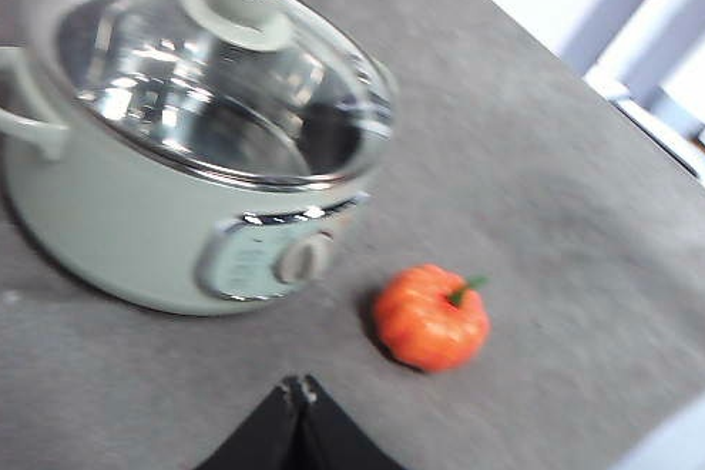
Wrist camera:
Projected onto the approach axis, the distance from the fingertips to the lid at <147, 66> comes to 37.5 cm.
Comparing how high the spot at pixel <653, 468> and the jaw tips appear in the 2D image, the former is lower.
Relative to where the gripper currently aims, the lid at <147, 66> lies 10.9 cm left and 4.4 cm up.
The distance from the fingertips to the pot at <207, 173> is 22.5 cm.
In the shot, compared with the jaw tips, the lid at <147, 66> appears higher.
